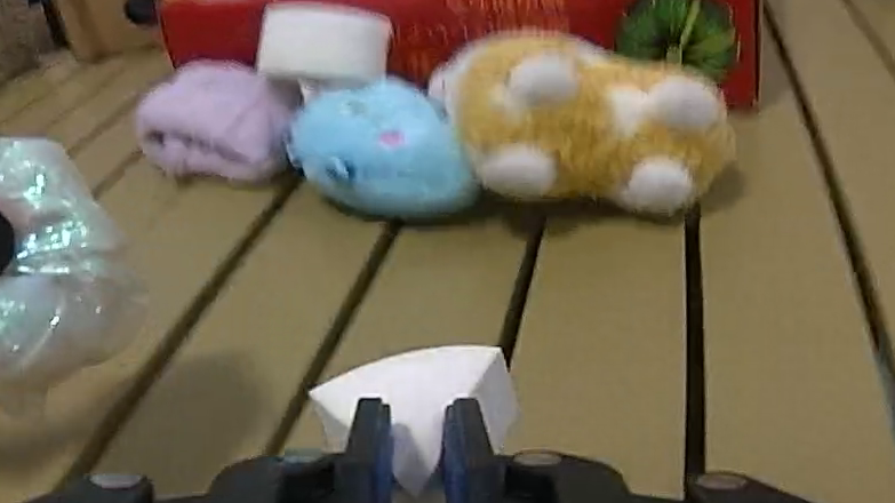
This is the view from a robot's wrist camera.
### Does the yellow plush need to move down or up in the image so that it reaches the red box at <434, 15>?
up

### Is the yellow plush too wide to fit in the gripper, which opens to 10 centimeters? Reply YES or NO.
NO

